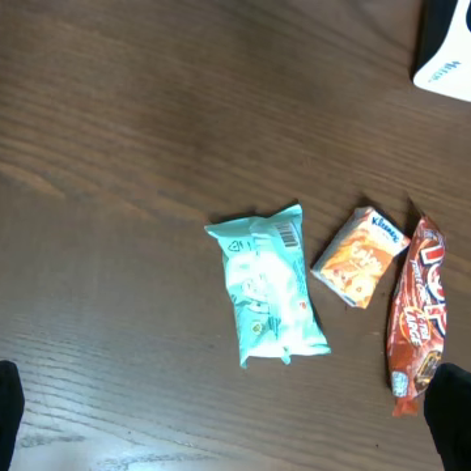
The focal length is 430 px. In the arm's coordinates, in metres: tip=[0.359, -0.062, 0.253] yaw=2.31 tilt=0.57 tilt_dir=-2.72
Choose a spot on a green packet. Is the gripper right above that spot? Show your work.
Green packet: pixel (261, 241)
Going straight down, the gripper lands at: (157, 302)
Offset right in the image ≈ 0.080 m
Offset up in the image ≈ 0.050 m
Image right, in the arm's axes = (cos(yaw), sin(yaw)) = (cos(2.31), sin(2.31)) = (-0.674, 0.739)
Image up, in the arm's axes = (-sin(yaw), cos(yaw)) = (-0.739, -0.674)
Move = offset right * image right + offset up * image up = 0.080 * (-0.674, 0.739) + 0.050 * (-0.739, -0.674) = (-0.091, 0.025) m
Goal = tip + move = (0.359, -0.062) + (-0.091, 0.025) = (0.268, -0.037) m
Length of the move = sqrt((-0.091)^2 + 0.025^2) = 0.094 m
Lined up (within 0.02 m)? 0.094 >= 0.02, so no
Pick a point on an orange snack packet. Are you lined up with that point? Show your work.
Orange snack packet: pixel (368, 242)
Going straight down, the gripper lands at: (157, 302)
Offset right in the image ≈ 0.169 m
Offset up in the image ≈ 0.050 m
Image right, in the arm's axes = (cos(yaw), sin(yaw)) = (cos(2.31), sin(2.31)) = (-0.674, 0.739)
Image up, in the arm's axes = (-sin(yaw), cos(yaw)) = (-0.739, -0.674)
Move = offset right * image right + offset up * image up = 0.169 * (-0.674, 0.739) + 0.050 * (-0.739, -0.674) = (-0.151, 0.091) m
Goal = tip + move = (0.359, -0.062) + (-0.151, 0.091) = (0.208, 0.029) m
Length of the move = sqrt((-0.151)^2 + 0.091^2) = 0.176 m
Lined up (within 0.02 m)? 0.176 >= 0.02, so no
